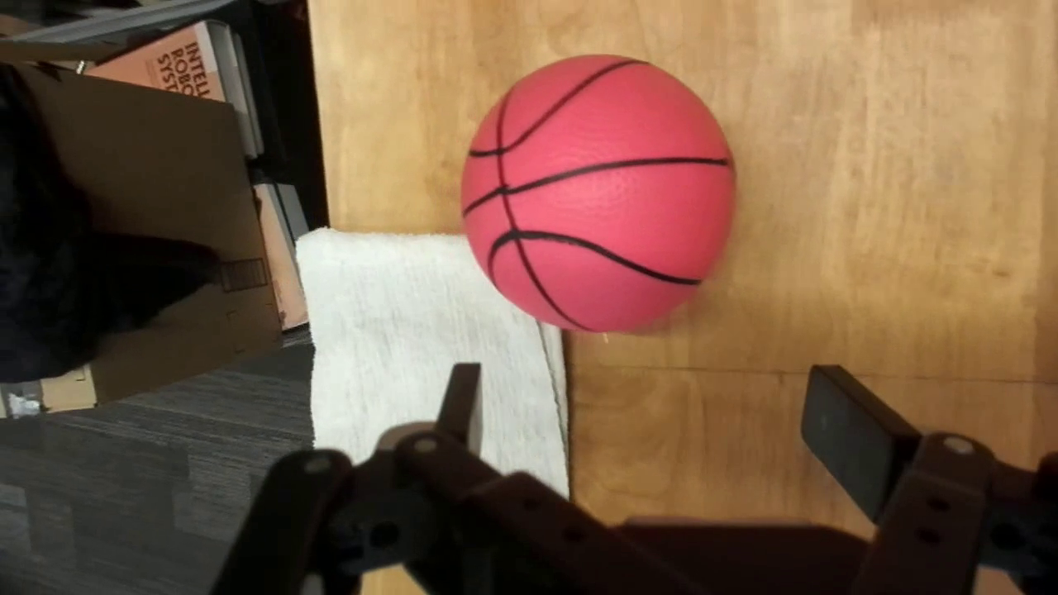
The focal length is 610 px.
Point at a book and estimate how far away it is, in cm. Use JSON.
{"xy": [277, 234], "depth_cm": 81.5}
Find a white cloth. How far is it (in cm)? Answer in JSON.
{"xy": [409, 312], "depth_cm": 36.5}
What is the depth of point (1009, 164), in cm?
26.8
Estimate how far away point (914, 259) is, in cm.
28.5
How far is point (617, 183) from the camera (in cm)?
21.2
